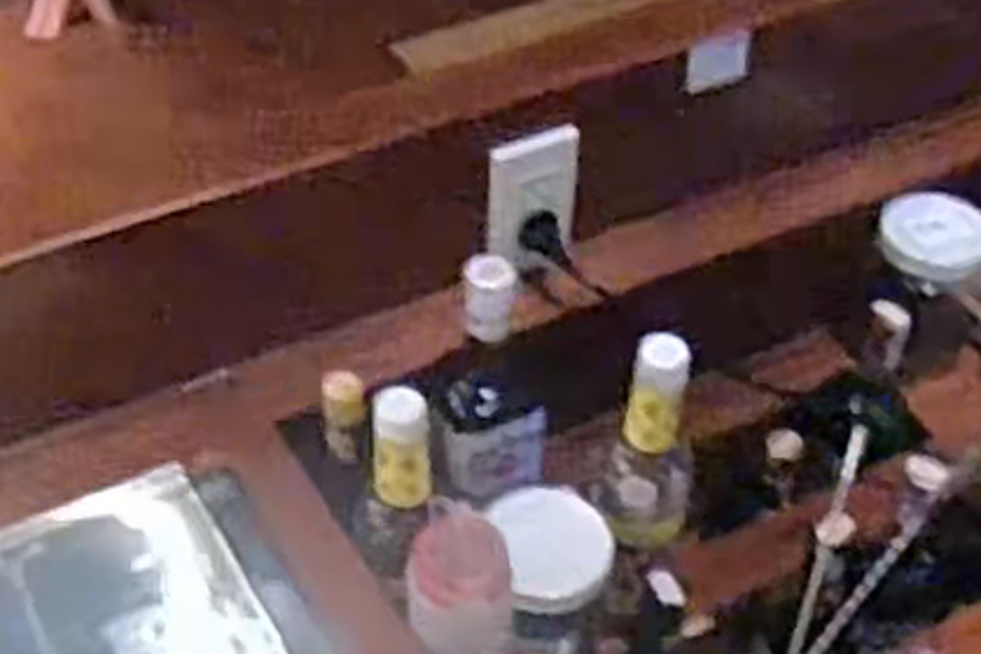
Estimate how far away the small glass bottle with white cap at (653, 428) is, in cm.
94.6
